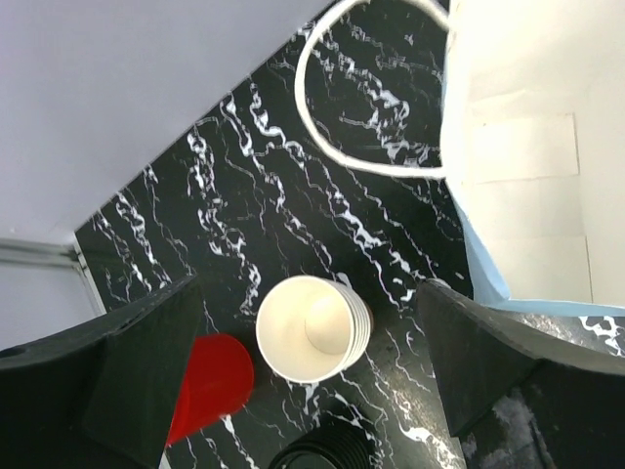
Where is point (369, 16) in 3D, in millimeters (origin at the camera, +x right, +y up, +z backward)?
(76, 305, -518)

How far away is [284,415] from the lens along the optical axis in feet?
1.547

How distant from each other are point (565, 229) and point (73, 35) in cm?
55.7

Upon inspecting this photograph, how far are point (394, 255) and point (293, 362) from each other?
0.187 meters

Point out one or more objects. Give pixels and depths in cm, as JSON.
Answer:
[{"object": "white loop handle", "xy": [301, 86], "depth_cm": 53.4}]

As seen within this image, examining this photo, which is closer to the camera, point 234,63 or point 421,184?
point 421,184

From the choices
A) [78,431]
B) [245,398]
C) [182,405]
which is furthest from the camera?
[245,398]

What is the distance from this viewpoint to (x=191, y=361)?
401mm

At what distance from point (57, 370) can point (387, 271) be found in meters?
0.414

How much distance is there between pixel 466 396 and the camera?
103 millimetres

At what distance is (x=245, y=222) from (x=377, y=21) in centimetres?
32.7

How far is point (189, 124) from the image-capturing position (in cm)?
59.0

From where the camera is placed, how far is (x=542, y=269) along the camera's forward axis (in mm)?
402

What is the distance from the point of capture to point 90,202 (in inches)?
24.00

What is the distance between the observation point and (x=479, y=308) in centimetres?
10.9

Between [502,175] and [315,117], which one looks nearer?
[502,175]

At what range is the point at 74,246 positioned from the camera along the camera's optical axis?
65.7 cm

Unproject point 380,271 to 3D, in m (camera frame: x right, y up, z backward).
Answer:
(0.080, -0.040, -0.460)
